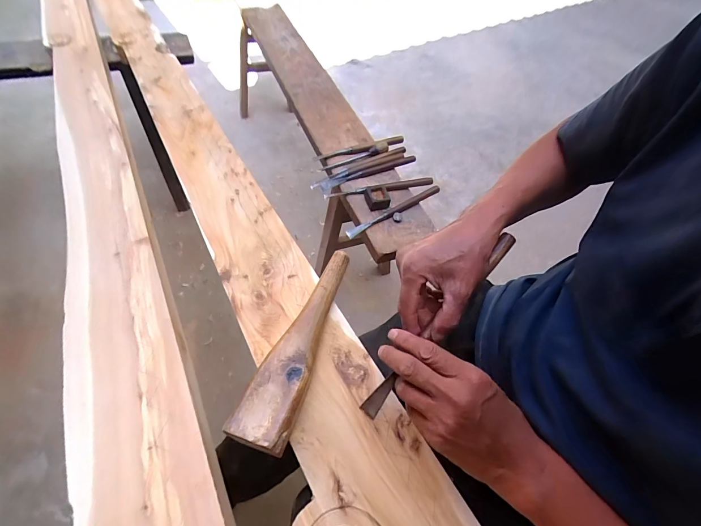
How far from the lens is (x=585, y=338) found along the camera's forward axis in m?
0.312

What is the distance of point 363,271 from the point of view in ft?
4.042

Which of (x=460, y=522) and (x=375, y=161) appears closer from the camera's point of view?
(x=460, y=522)

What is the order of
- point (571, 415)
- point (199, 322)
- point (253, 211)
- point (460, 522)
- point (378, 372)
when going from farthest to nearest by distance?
point (199, 322)
point (253, 211)
point (378, 372)
point (460, 522)
point (571, 415)

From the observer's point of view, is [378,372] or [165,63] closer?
[378,372]

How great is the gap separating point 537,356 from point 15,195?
1.703 metres

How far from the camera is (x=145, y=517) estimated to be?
33.8 cm

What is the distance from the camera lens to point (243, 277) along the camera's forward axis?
0.504 meters

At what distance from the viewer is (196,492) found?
0.352m

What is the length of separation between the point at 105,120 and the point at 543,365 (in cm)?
86.4

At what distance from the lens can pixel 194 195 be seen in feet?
1.927

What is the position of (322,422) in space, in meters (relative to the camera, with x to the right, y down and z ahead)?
(-0.033, 0.185, 0.396)

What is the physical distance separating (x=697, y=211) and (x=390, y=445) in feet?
1.133

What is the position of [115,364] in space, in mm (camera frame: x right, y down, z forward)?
(-283, 122, 410)

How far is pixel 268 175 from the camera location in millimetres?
1425

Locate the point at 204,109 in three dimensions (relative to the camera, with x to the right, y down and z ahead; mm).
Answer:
(-317, -333, 742)

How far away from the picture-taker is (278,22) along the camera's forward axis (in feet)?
4.347

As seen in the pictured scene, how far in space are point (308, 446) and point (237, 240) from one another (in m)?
0.323

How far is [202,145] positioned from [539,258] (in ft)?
4.444

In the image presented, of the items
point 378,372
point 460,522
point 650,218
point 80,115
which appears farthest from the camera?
point 80,115

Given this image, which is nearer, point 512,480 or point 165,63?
point 512,480

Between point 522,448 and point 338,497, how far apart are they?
0.629ft

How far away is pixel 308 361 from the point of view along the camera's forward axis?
0.400 meters
